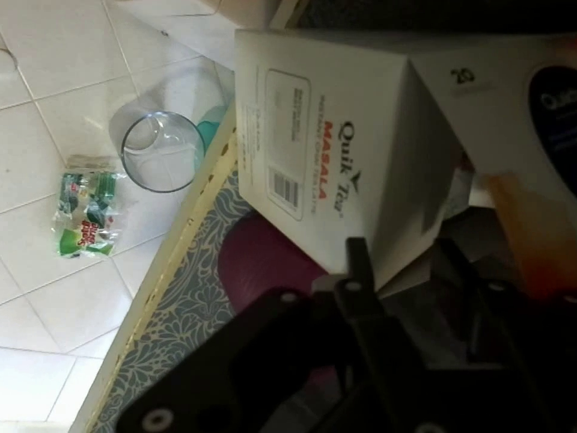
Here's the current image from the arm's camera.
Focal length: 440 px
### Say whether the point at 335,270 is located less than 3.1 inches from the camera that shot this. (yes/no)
no

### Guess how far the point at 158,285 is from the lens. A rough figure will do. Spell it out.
eleven inches

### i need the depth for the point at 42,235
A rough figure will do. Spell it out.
twenty-three inches

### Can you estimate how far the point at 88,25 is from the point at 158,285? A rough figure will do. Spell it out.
sixteen inches

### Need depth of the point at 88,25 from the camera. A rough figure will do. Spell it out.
twenty-one inches

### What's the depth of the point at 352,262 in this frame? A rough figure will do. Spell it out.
six inches

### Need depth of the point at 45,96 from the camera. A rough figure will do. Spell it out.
twenty-one inches

